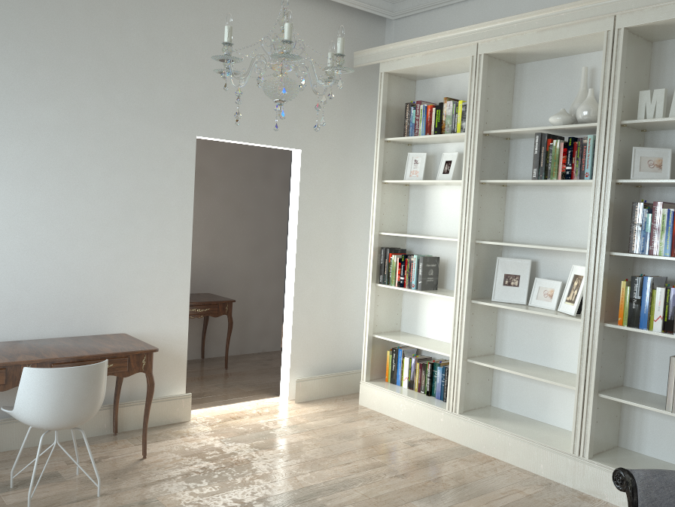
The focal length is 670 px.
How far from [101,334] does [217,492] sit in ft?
4.68

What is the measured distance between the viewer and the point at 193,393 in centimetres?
542

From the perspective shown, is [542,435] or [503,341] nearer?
[542,435]

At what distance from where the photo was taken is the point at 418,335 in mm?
5373

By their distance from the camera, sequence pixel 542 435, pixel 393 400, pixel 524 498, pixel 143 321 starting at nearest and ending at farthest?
pixel 524 498 < pixel 542 435 < pixel 143 321 < pixel 393 400

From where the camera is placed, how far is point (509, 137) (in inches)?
181

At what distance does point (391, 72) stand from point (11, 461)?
370 cm

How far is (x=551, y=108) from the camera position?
444cm

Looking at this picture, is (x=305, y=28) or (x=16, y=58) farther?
(x=305, y=28)

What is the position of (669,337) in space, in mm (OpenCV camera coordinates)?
(1916, 487, 3820)

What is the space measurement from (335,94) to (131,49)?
170cm

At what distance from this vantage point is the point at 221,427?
15.2 ft

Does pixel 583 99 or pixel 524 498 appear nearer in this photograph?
pixel 524 498

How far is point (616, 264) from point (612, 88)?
1001mm

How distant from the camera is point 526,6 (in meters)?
4.60

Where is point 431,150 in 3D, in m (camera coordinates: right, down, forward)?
(0.75, -0.82, 5.28)

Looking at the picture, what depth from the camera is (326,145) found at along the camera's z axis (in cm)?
541

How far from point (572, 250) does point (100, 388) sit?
2.74 meters

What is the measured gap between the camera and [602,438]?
393 centimetres

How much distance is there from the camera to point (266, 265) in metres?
7.07

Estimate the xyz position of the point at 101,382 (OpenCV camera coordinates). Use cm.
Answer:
(-119, 65, 339)

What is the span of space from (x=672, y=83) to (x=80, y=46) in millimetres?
3540

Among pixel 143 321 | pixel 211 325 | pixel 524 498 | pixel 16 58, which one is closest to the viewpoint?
pixel 524 498
